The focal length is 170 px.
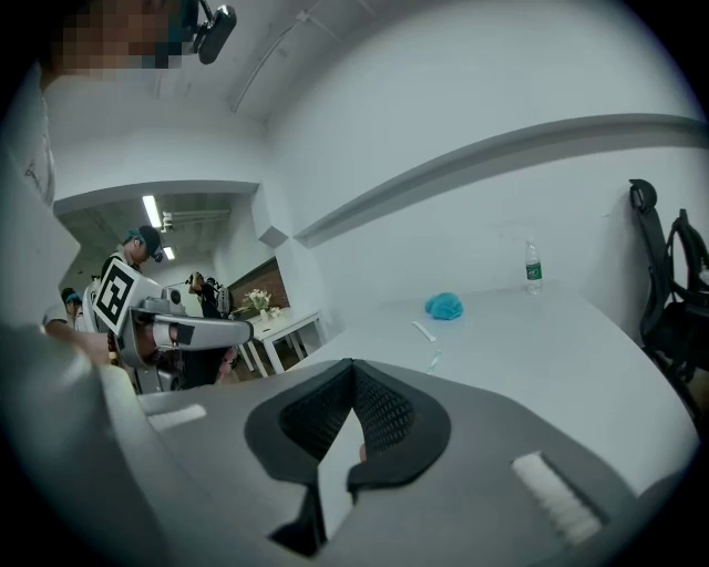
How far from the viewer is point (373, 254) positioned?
1.241 metres

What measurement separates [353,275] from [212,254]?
5972mm

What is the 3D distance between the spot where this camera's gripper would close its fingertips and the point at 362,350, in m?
0.516

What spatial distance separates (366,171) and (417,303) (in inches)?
34.24

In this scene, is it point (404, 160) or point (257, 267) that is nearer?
point (404, 160)

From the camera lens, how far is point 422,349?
47.7cm

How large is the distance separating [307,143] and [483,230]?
1487 mm

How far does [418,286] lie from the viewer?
109.0cm

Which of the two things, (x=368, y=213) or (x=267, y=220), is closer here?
(x=368, y=213)

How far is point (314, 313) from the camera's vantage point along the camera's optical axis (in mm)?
1371

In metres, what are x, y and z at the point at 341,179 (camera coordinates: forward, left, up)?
(1.073, 0.093, 0.705)

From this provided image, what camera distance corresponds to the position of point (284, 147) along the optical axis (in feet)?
4.449

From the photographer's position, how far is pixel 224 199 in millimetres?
2692

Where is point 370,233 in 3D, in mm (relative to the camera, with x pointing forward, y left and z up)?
(1213, -115, 351)

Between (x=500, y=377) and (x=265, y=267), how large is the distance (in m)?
2.814

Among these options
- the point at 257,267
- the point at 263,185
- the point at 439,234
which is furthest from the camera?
the point at 257,267

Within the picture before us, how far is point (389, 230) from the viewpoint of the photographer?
112.0cm

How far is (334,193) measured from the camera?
1.139 m

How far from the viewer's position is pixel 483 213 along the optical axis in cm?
74.7

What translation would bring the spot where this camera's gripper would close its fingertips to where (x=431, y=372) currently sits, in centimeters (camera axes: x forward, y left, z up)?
(25.9, -19.7, -17.7)

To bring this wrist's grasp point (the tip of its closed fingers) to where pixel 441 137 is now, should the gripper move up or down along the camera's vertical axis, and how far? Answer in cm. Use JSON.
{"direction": "up", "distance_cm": 78.4}

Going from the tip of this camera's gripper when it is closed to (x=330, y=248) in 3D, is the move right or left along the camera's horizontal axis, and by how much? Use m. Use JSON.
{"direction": "left", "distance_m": 0.214}

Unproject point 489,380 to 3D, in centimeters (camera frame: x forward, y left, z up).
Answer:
(26.7, -28.3, -21.2)

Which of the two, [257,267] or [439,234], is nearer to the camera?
[439,234]

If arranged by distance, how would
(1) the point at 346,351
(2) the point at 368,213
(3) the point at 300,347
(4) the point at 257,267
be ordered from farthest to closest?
(4) the point at 257,267, (3) the point at 300,347, (2) the point at 368,213, (1) the point at 346,351

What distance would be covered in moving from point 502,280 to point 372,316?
2.514 ft

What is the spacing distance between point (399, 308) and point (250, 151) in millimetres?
2075
